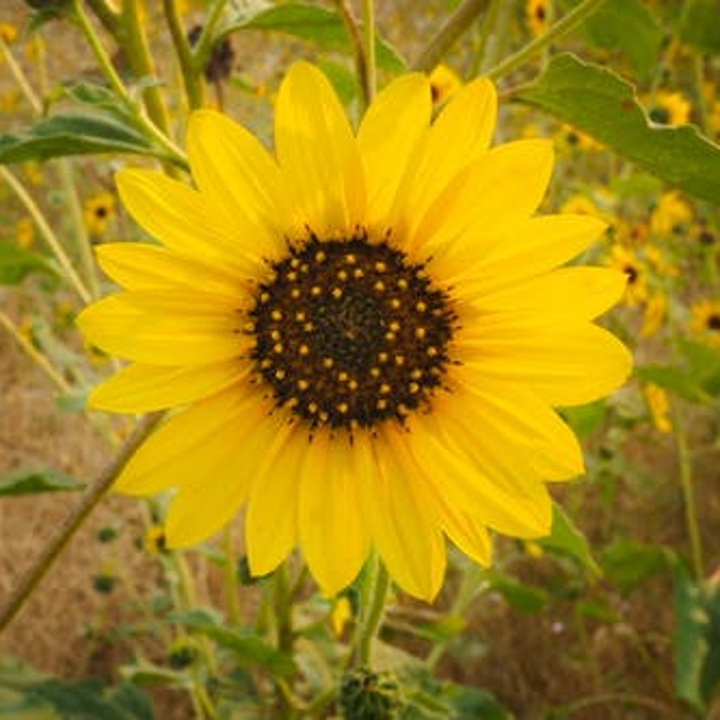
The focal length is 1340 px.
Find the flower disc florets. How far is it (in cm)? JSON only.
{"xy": [349, 334], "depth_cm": 23.6}
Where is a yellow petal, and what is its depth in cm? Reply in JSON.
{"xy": [548, 360], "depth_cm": 21.0}
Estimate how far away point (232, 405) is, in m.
0.23
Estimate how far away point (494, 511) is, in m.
0.21
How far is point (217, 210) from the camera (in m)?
0.21
